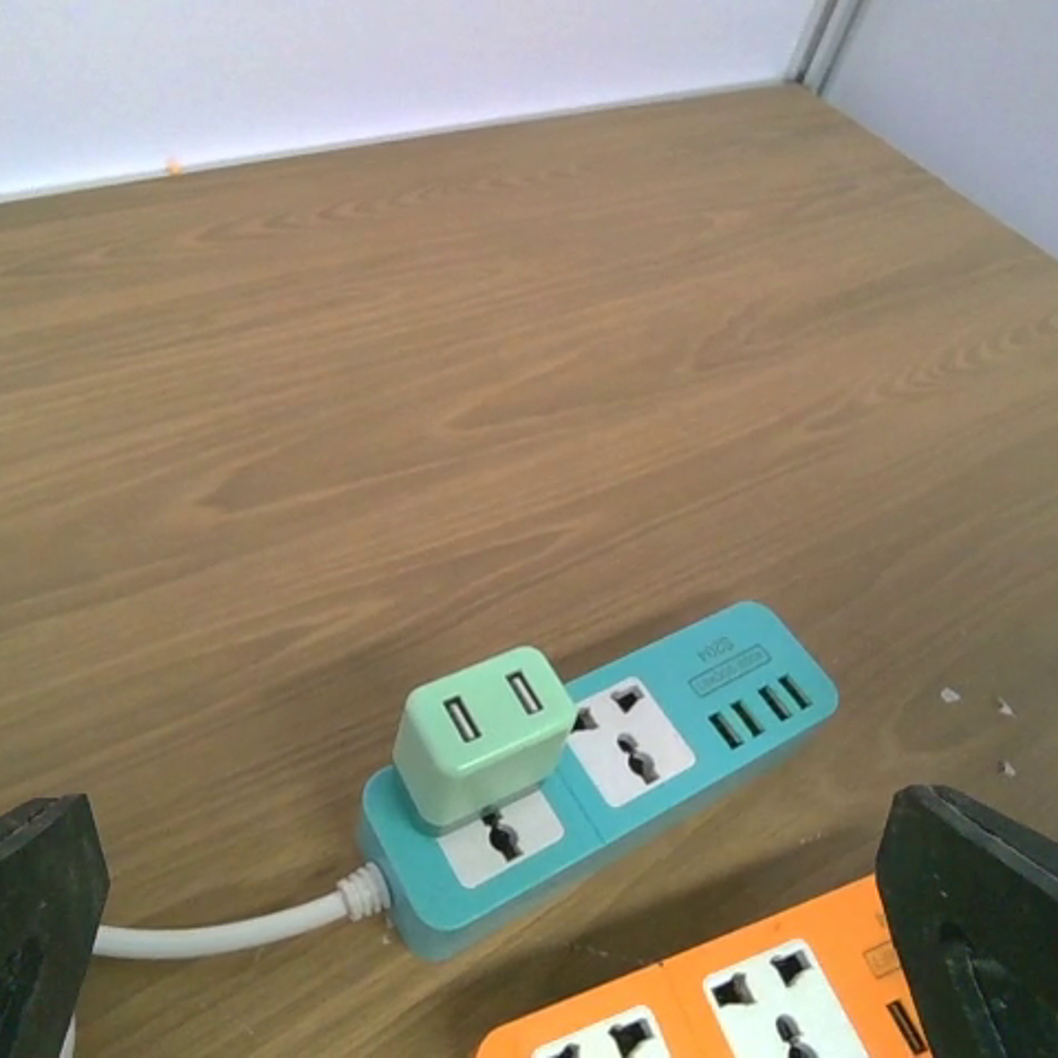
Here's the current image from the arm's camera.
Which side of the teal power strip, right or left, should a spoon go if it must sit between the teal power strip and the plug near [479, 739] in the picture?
left
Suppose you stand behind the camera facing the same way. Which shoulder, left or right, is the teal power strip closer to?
right
